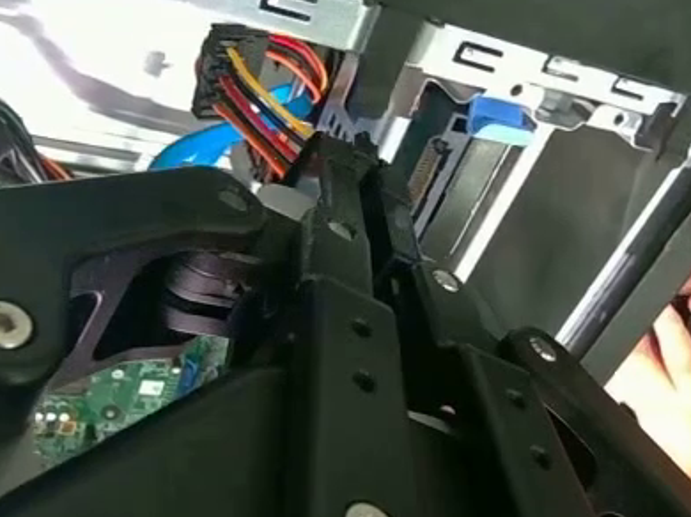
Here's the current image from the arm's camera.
Give the depth of the spot at pixel (x=424, y=32) relative to the camera. Somewhere near 15 cm.
Straight-line distance, the spot at pixel (x=562, y=319) to the spot at pixel (x=388, y=489)? Somewhere around 18 cm.
Find which of the spot at pixel (x=163, y=68) and the spot at pixel (x=388, y=489) lies farther from the camera. It's the spot at pixel (x=163, y=68).
depth of the spot at pixel (x=562, y=319) It's about 24 cm away.
Going by depth from the camera, is the spot at pixel (x=408, y=15) the nearer one relative to the spot at pixel (x=481, y=455)? (Y/N) N
I'd like the distance from the camera to the spot at pixel (x=369, y=493). Approximately 7 cm.
